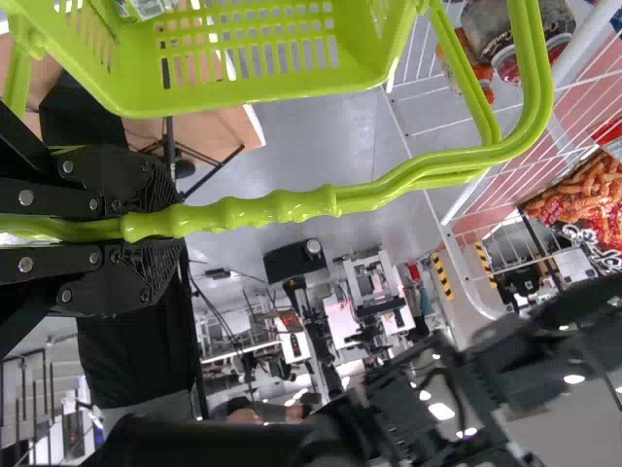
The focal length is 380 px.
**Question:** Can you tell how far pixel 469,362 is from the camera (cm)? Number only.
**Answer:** 31.8

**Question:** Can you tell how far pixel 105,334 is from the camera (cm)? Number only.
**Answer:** 105.8

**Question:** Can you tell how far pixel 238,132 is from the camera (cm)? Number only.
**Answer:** 152.1

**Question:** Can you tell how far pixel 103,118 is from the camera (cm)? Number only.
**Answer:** 121.8

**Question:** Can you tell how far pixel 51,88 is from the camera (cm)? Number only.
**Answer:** 114.4

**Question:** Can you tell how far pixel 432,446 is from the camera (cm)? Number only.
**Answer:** 33.0

